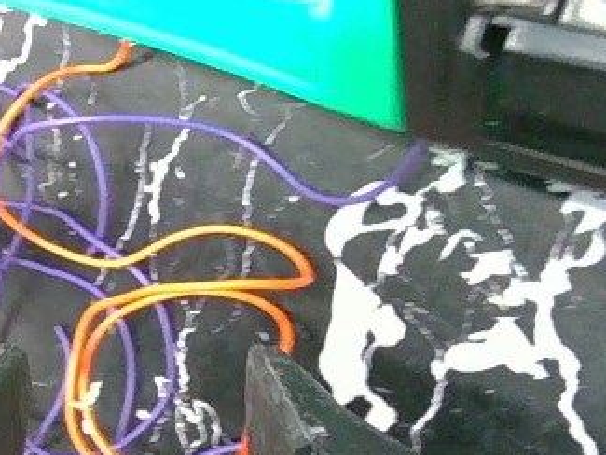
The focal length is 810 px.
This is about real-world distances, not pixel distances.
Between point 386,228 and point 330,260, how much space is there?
0.049ft

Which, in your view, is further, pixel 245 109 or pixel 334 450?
pixel 245 109

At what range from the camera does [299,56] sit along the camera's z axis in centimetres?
14.6

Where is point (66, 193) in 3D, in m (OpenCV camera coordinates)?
(-0.067, -0.010, 0.223)

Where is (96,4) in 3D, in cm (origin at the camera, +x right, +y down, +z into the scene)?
(-4.4, -4.7, 17.0)

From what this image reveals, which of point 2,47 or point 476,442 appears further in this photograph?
point 2,47

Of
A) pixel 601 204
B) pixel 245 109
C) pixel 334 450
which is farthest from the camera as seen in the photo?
pixel 245 109

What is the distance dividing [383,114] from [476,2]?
0.097ft

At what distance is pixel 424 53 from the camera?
12.6 centimetres

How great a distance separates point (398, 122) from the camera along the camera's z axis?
145mm

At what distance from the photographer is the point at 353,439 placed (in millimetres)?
97

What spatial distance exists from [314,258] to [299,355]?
23mm

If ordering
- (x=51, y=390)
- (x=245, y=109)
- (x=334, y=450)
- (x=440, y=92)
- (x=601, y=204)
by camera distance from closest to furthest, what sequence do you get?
(x=334, y=450) → (x=440, y=92) → (x=601, y=204) → (x=245, y=109) → (x=51, y=390)

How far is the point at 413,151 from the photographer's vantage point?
177 mm

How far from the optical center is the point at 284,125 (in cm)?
19.1

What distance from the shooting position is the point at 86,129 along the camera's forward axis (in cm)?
21.7

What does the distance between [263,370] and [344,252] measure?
6.2cm

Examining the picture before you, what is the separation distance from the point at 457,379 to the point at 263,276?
50mm

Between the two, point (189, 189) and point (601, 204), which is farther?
point (189, 189)

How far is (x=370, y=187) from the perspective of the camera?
182mm

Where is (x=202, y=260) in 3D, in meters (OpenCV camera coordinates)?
(-0.026, 0.008, 0.202)

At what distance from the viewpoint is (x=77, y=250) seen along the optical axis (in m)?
0.222

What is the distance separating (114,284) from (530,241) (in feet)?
0.352
